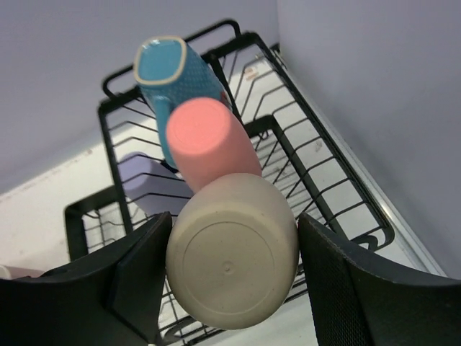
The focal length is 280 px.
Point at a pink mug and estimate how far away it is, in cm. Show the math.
Location: (210, 145)
Endpoints: (174, 158), (244, 130)
Span in pixels = √((244 − 174)² + (158 − 130)²) = 75 px
True span ≈ 6.1 cm
Distance = focal length × true span ÷ span in pixels = 280 × 6.1 ÷ 75 = 22.8 cm
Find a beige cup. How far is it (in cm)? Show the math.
Location: (233, 255)
Endpoints: (167, 251), (297, 251)
Span in pixels = 297 − 167 = 130 px
True span ≈ 5.4 cm
Distance = focal length × true span ÷ span in pixels = 280 × 5.4 ÷ 130 = 11.6 cm
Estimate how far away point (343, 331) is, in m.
0.080
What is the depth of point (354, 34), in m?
0.392
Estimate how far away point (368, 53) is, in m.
0.382
